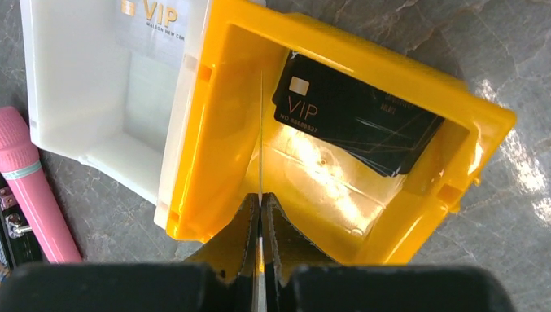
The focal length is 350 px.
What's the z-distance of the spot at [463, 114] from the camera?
12.0cm.
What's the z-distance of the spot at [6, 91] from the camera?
36.3cm.
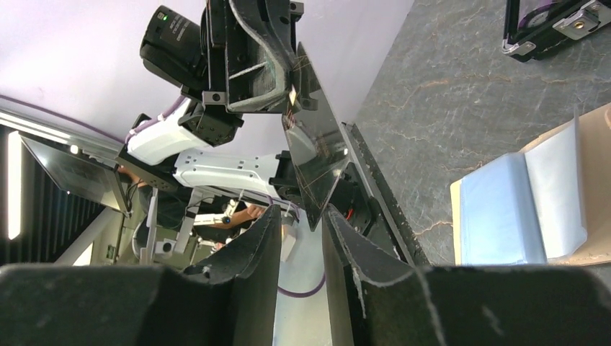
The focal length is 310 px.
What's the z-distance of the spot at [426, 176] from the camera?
38.8cm.
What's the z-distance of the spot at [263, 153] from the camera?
84.5cm.
